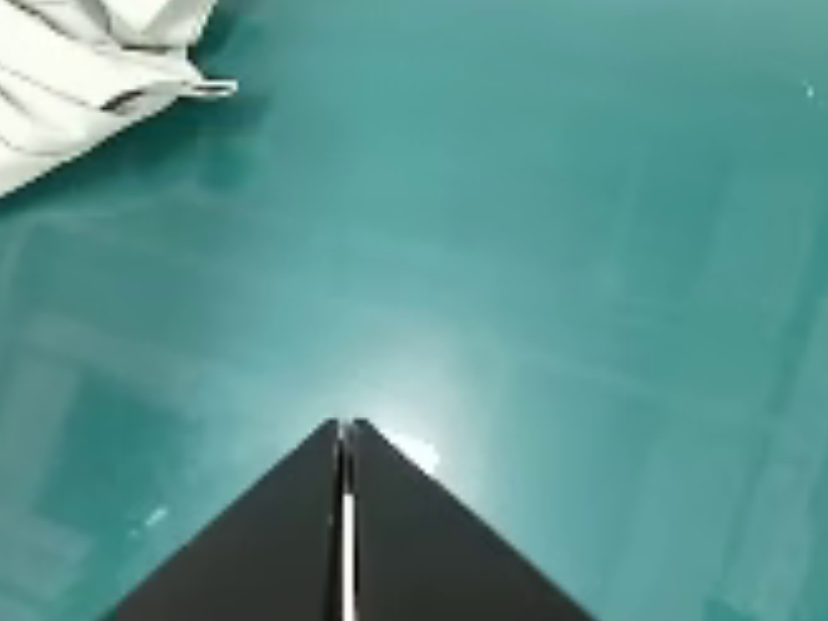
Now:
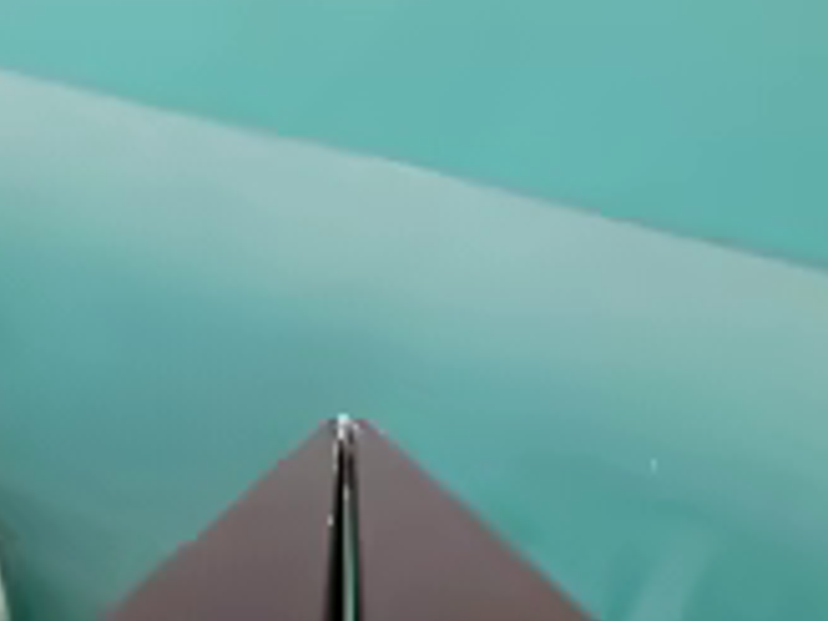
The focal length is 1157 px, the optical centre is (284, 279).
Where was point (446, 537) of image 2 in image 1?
on the gripper
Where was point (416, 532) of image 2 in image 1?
on the gripper
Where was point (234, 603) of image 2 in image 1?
on the gripper
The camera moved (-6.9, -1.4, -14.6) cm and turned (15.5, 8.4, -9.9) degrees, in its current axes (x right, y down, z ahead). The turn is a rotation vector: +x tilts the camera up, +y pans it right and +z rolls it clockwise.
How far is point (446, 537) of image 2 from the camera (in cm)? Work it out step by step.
Same point in image 1: it moves with the camera, so can't triangulate
Depth: about 12.9 cm
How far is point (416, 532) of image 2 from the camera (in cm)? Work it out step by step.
Same point in image 1: it moves with the camera, so can't triangulate
Depth: about 13.0 cm
